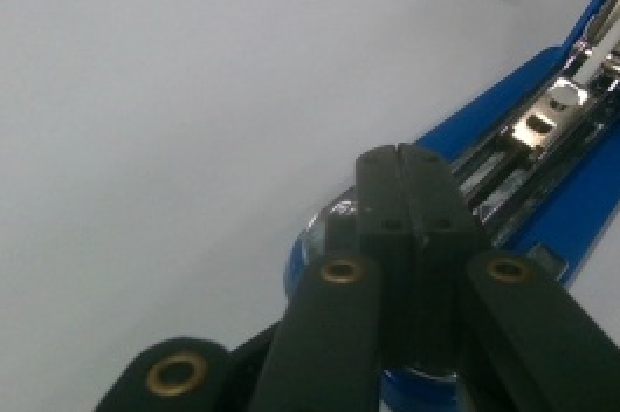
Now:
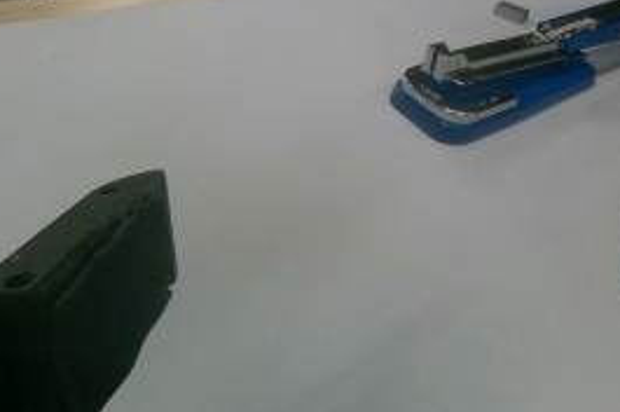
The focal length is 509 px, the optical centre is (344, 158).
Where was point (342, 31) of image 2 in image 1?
[183, 85]
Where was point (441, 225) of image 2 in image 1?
out of view
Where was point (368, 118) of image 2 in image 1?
hidden
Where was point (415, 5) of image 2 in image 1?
out of view
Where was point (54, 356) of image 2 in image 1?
on the gripper
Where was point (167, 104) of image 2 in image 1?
out of view
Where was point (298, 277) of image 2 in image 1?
out of view
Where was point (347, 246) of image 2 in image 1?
out of view
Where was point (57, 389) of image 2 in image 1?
on the gripper
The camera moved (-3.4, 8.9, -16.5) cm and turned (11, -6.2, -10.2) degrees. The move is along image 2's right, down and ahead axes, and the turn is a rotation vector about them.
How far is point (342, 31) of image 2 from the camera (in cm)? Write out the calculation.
Match in image 1: (183, 85)
Lens distortion: small
Corrected for the turn = (183, 85) rotated by (-11, 6.2, 10.2) degrees = (250, 162)
Parallax in y = 162 - 31 = 131 px
Pixels from centre = 162 - 158 = 4 px
Depth = (focal length * move down - pixels from centre * move ahead) / parallax = (509 * 8.9 - 4 * (-16.5)) / 131 = (4530.1 - (-66)) / 131 = 4596.1 / 131 = 35.1 cm
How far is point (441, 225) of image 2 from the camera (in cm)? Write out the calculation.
Match in image 1: out of view, so can't triangulate
Depth by eye ~ 21.6 cm
